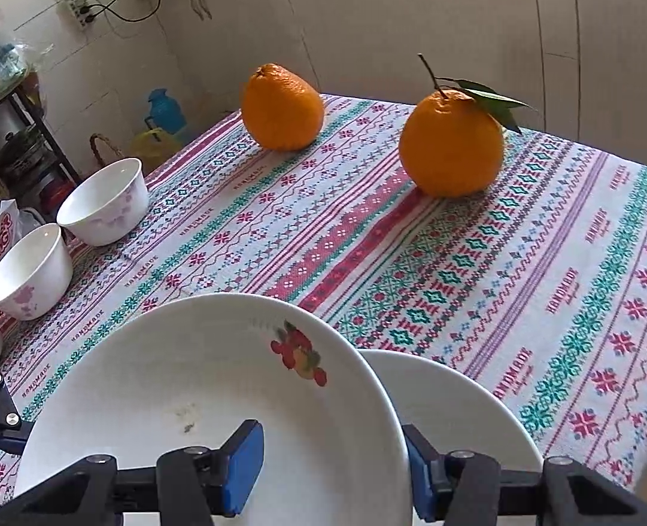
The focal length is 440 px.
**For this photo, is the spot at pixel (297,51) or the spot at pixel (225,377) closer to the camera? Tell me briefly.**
The spot at pixel (225,377), by the look of it.

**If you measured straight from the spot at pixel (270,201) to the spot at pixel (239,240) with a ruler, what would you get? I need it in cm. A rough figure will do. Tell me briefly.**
Around 5 centimetres, point to point.

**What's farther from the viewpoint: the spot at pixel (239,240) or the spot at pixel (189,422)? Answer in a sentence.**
The spot at pixel (239,240) is deeper.

